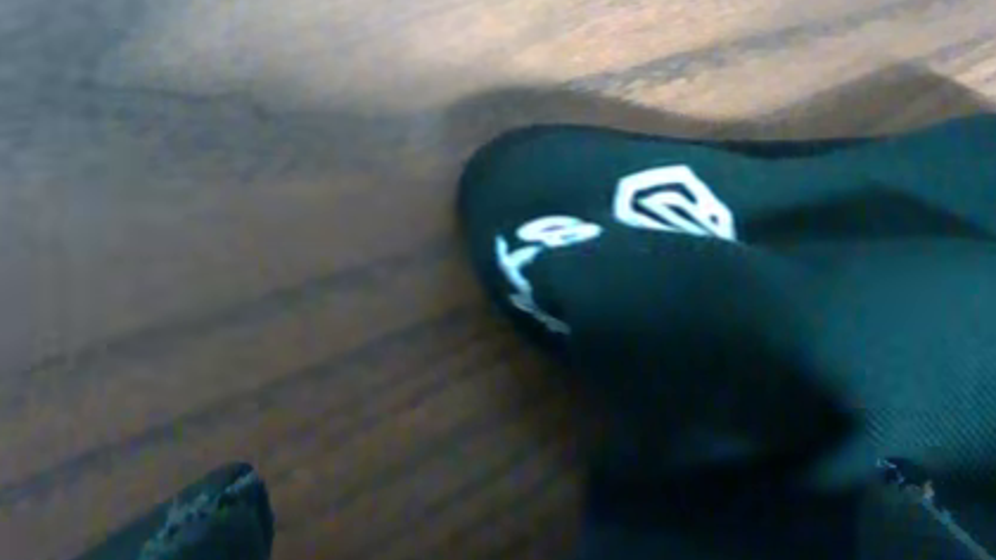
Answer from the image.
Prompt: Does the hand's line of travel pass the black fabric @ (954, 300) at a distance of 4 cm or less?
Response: Nope

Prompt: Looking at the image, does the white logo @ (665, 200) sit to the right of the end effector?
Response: Yep

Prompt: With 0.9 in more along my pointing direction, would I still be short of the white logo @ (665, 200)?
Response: Yep

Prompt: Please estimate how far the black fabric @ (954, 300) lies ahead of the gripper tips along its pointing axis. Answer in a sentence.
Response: The along-axis distance from the fingertips to the black fabric @ (954, 300) works out to 1.8 cm.

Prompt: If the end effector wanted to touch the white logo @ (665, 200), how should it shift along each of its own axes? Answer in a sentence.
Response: It's 1.5 cm right, 2.6 cm up and 3.4 cm forward in the gripper's frame.

